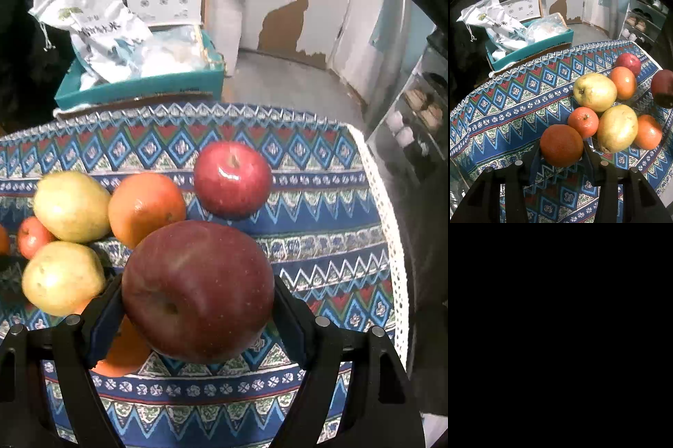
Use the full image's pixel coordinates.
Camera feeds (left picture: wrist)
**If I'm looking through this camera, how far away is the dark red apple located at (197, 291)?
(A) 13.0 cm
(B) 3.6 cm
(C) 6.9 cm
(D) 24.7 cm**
(C) 6.9 cm

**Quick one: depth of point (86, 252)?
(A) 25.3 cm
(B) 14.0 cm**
(B) 14.0 cm

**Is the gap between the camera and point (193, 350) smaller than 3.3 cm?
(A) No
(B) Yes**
(A) No

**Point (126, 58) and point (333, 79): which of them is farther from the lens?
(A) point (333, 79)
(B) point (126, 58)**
(A) point (333, 79)

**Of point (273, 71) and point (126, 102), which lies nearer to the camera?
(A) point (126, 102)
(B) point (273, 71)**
(A) point (126, 102)

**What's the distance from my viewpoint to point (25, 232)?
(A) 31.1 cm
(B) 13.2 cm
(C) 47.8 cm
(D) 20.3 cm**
(B) 13.2 cm

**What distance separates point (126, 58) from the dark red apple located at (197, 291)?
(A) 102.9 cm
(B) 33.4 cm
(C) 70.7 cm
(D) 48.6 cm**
(D) 48.6 cm

